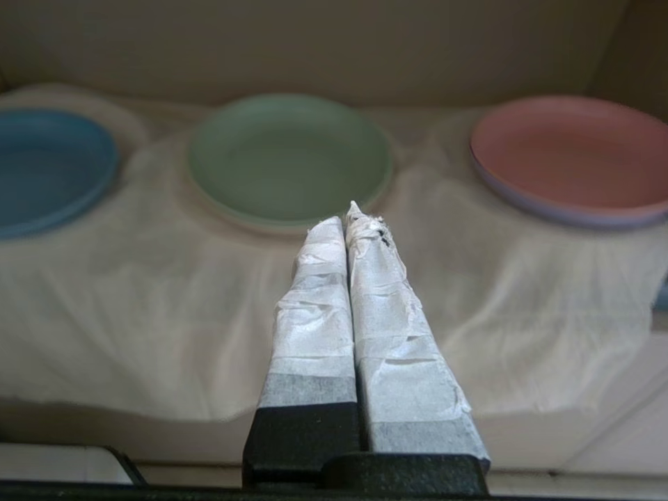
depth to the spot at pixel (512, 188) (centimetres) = 39.5
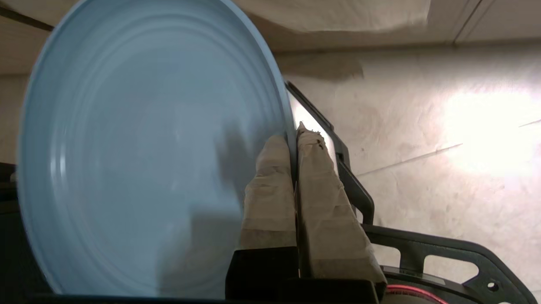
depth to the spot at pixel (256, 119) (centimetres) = 16.0
